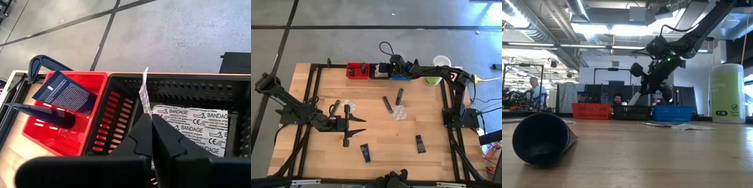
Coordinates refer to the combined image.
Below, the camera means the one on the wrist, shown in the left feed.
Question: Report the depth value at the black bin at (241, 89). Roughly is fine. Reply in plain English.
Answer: About 5 inches.

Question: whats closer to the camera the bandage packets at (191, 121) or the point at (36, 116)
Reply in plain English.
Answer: The nearer one is the bandage packets at (191, 121).

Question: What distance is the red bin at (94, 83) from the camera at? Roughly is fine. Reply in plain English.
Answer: Estimated at 10 inches.

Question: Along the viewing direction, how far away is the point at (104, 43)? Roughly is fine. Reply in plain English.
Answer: 71 inches from the camera.

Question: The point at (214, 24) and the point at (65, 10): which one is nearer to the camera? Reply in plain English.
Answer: That's the point at (214, 24).

